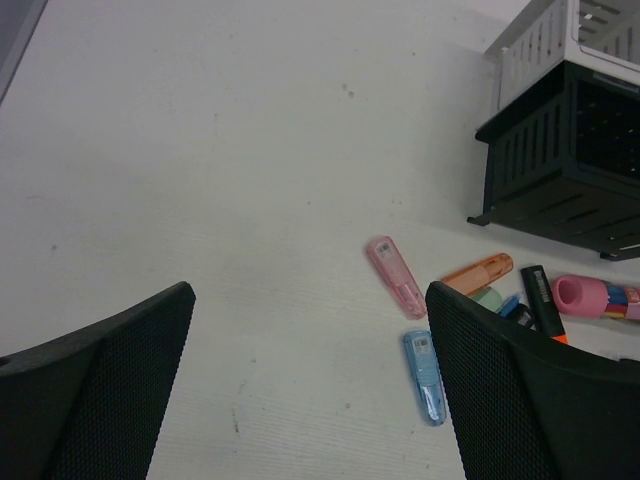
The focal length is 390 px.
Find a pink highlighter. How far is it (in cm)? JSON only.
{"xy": [383, 252], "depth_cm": 37.0}
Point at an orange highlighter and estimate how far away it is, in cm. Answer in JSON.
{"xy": [472, 279], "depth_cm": 38.3}
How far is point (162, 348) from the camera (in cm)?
12.2
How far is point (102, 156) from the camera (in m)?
0.348
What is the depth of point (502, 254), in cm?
40.3
